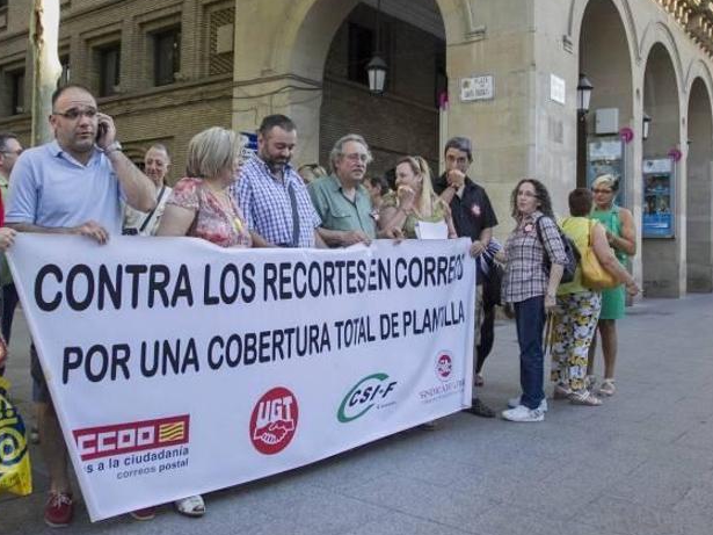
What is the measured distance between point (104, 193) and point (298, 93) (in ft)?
38.2

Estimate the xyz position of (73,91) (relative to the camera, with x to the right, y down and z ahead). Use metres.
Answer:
(-1.30, -0.81, 3.31)

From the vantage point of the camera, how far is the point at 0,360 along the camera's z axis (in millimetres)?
2847

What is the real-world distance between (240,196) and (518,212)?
2.45 metres

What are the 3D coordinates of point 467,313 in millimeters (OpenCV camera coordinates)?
(840, 351, 5561)

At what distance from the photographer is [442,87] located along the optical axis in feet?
68.4

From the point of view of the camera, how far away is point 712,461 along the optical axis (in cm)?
464

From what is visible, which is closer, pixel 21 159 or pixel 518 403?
pixel 21 159

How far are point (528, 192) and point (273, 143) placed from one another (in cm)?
228

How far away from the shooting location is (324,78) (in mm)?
16746

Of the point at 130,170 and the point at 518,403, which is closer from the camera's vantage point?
the point at 130,170

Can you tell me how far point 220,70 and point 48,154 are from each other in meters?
15.1

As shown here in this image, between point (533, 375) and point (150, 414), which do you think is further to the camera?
point (533, 375)

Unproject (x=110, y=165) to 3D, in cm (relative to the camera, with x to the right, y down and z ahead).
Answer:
(-119, -49, 351)

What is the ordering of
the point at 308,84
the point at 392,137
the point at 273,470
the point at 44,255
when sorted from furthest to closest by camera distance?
1. the point at 392,137
2. the point at 308,84
3. the point at 273,470
4. the point at 44,255

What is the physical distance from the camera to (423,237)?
5.40 metres

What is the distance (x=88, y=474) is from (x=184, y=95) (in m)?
16.3

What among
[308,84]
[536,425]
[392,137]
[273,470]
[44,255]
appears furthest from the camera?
[392,137]

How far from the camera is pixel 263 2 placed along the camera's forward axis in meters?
15.2

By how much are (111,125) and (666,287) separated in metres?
18.8

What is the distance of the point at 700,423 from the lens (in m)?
5.65

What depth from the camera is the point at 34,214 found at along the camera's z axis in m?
3.31

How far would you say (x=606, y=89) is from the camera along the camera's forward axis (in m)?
16.7
